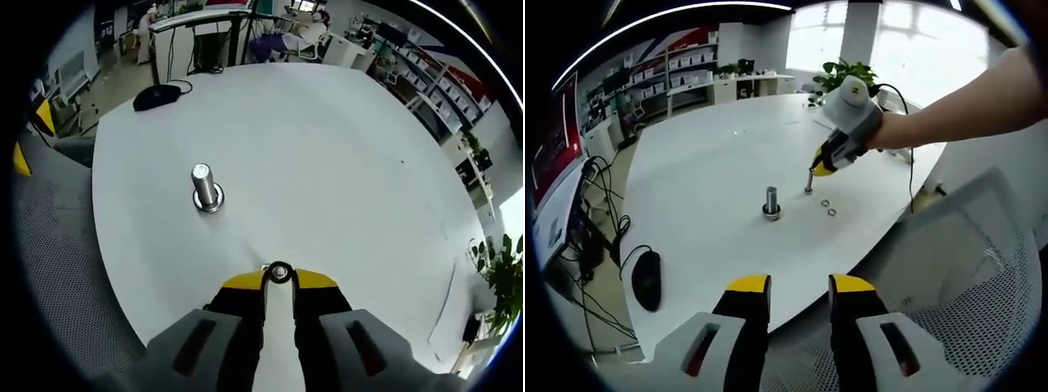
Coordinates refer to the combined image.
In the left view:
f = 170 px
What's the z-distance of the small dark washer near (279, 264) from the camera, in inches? 5.0 inches
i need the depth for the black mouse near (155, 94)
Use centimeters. 24.1 centimeters
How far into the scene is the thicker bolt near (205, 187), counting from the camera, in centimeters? 15.1 centimeters
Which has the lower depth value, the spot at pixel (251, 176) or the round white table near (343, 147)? the spot at pixel (251, 176)
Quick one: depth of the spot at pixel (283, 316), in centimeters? 15.4 centimeters
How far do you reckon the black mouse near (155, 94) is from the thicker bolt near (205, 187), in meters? 0.275 meters
